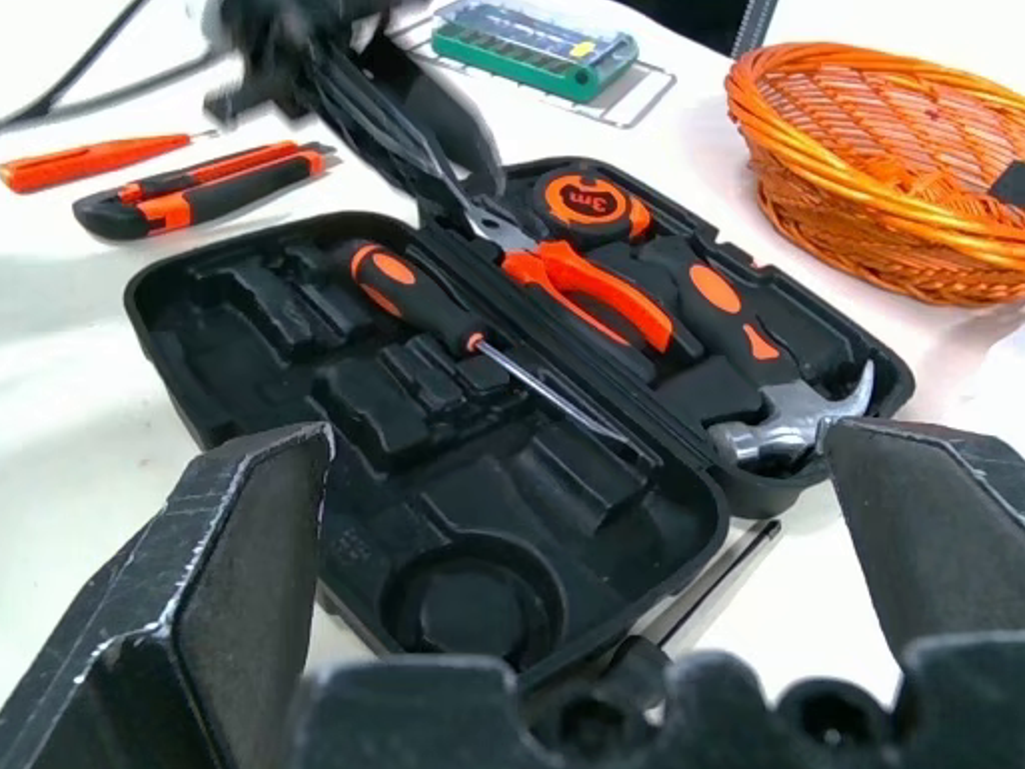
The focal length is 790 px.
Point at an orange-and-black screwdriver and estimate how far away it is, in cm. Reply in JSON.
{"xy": [464, 334], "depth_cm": 33.4}
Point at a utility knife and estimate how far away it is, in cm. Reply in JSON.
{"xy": [204, 186], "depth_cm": 40.7}
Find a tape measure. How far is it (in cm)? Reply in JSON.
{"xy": [584, 206], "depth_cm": 42.3}
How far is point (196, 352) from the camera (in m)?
0.311
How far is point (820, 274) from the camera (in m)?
0.467
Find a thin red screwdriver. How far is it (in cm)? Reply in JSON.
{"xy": [96, 154], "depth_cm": 42.2}
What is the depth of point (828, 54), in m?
0.545
